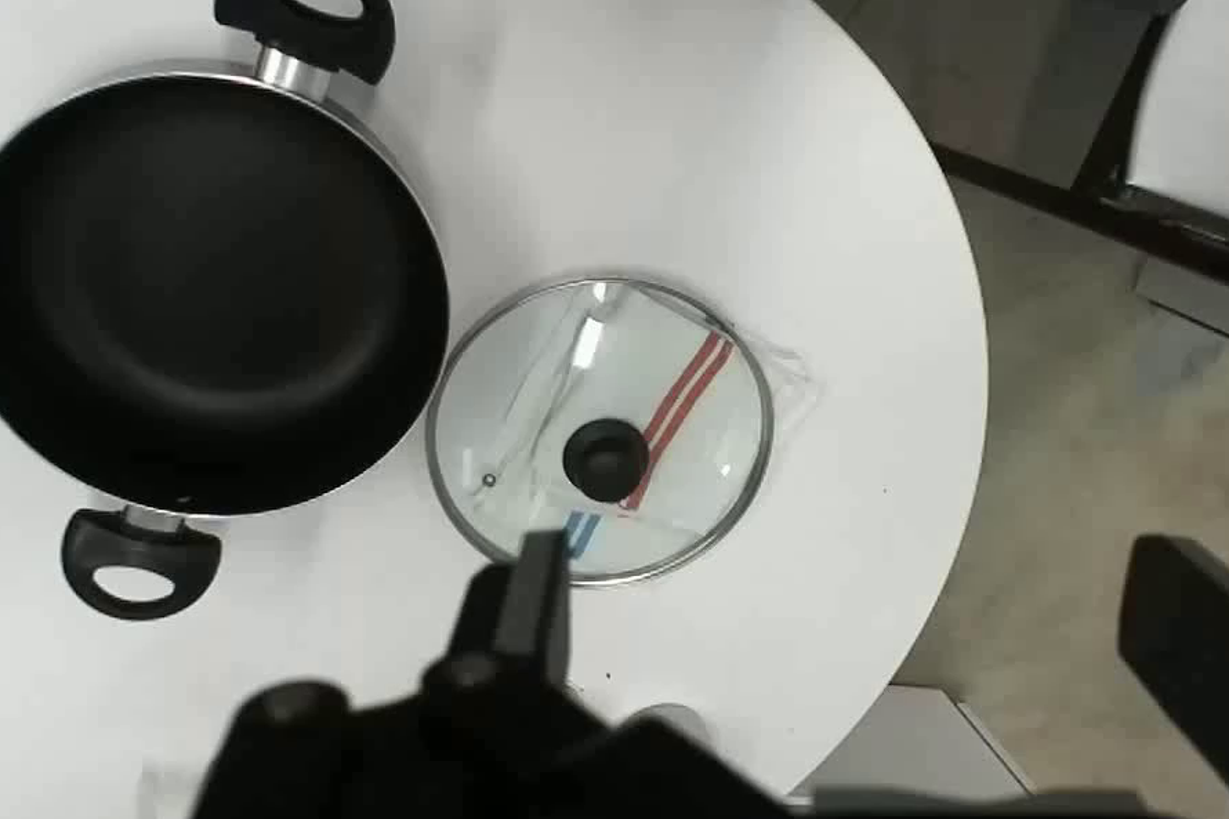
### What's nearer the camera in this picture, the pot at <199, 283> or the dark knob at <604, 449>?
pot

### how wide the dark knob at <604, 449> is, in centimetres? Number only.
6.2

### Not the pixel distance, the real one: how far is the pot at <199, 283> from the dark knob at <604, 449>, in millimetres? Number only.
284

